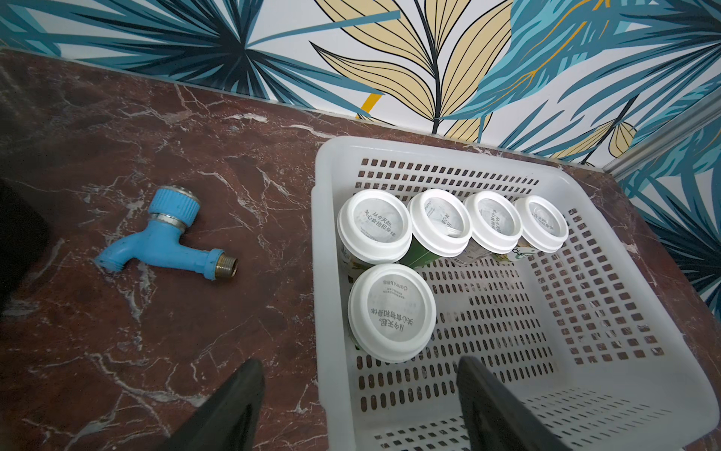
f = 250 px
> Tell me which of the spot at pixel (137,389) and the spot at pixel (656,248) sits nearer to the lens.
The spot at pixel (137,389)
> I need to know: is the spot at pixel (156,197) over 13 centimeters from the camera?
Yep
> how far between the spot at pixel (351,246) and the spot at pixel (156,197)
18.9 centimeters
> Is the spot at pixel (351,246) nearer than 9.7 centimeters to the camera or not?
Nope
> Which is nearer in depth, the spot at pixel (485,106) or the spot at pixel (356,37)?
The spot at pixel (356,37)
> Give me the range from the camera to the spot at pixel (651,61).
44.6 centimeters
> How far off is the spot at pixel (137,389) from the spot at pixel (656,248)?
84.9 centimeters
